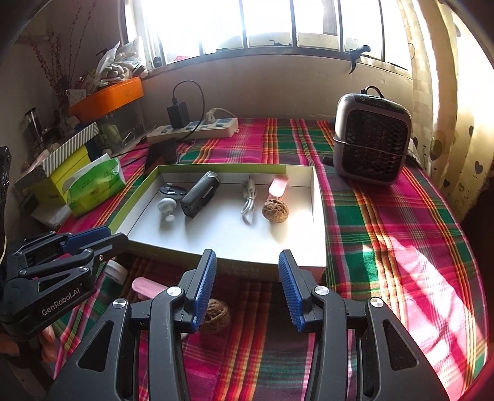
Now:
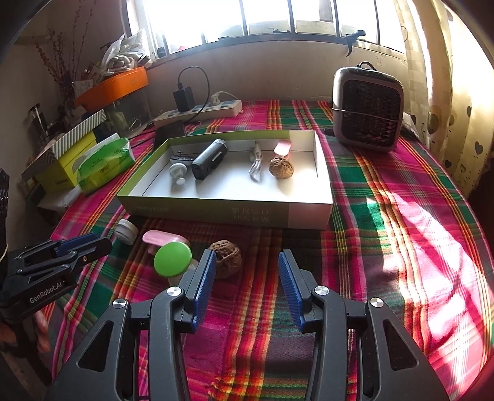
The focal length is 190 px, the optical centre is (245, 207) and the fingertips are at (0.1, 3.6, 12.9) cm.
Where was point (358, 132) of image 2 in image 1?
[360, 166]
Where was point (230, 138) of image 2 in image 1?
[222, 170]
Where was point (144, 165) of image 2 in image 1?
[134, 196]
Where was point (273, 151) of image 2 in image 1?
[268, 191]
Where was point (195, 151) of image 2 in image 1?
[186, 180]
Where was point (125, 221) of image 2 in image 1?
[114, 263]
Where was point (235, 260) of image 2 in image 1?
[223, 320]
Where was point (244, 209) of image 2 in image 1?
[233, 266]
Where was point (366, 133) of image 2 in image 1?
[368, 167]
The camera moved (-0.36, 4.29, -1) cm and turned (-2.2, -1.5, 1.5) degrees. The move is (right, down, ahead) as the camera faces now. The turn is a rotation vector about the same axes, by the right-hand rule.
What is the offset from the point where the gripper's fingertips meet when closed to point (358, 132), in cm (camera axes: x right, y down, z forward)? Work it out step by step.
Match in image 1: (360, 166)
Lens distortion: too large to triangulate
Depth by eye: about 24.1 cm
Right of the camera: about 17.6 cm
Down from the camera: about -11.7 cm
From the fingertips = (right, down, depth) - fingertips = (17.6, -11.7, 24.1) - (0.1, 3.6, 12.9) = (17.5, -15.3, 11.2) cm
Between the fingers? no
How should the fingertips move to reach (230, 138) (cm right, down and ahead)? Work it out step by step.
Match in image 1: (222, 170)
Lens distortion: too large to triangulate
Depth by eye: about 27.8 cm
Right of the camera: about -2.4 cm
Down from the camera: about -10.5 cm
From the fingertips = (right, down, depth) - fingertips = (-2.4, -10.5, 27.8) - (0.1, 3.6, 12.9) = (-2.5, -14.1, 14.9) cm
Between the fingers? no
